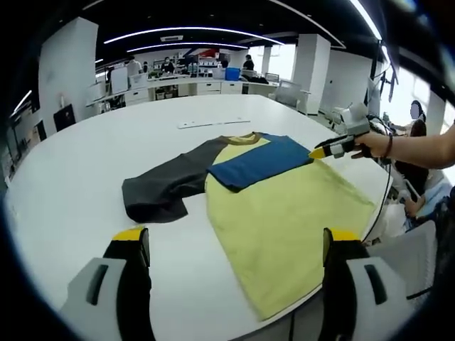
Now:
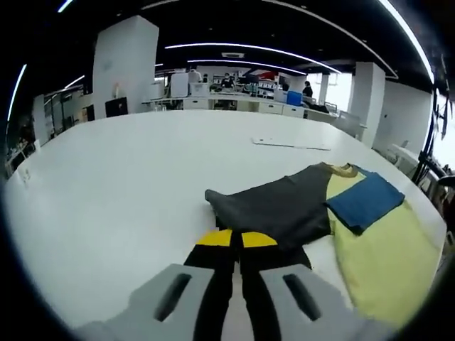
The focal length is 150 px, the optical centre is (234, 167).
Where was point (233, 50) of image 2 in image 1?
[172, 33]
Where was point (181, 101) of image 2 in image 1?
[123, 95]
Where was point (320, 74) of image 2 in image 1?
[262, 47]
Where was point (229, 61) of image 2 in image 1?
[169, 44]
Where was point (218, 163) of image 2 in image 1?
[150, 150]
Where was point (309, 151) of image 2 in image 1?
[227, 126]
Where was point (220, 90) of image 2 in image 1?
[160, 75]
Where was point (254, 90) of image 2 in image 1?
[195, 70]
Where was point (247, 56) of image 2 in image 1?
[186, 37]
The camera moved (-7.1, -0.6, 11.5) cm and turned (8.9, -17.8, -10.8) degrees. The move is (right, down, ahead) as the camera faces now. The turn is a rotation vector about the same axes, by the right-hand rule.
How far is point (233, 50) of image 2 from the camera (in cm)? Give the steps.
In image 1: (172, 33)
Lens distortion: too large to triangulate
Estimated depth ≈ 472.3 cm
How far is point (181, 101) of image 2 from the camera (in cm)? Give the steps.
In image 1: (123, 95)
Lens distortion: too large to triangulate
Estimated depth ≈ 200.6 cm
